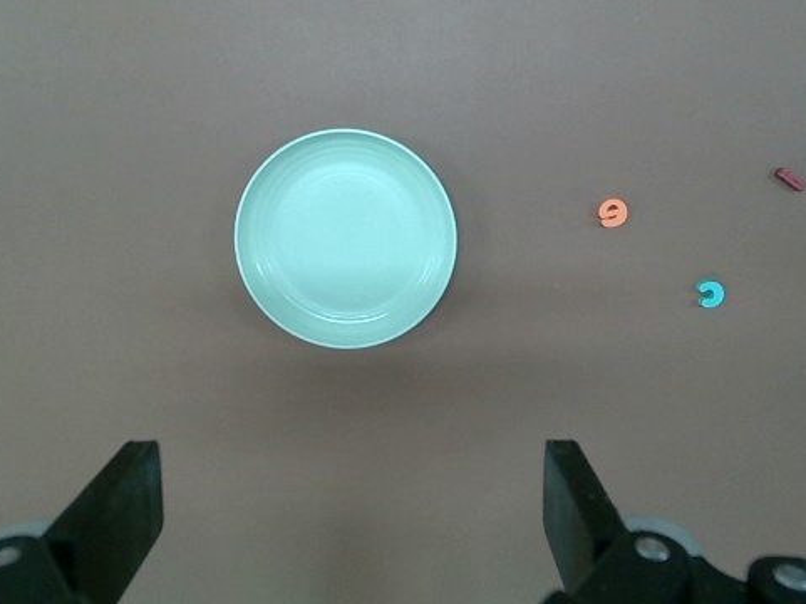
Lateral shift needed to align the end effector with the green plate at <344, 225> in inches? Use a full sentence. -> The TCP must translate sideways to align with the green plate at <344, 225>, by 1.5 inches to the left.
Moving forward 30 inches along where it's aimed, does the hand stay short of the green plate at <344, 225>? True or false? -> False.
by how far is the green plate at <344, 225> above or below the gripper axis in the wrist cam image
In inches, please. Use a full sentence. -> Viewed through the wrist-mounted camera, the green plate at <344, 225> is displaced vertically from the gripper's boresight by 0.4 inches up.
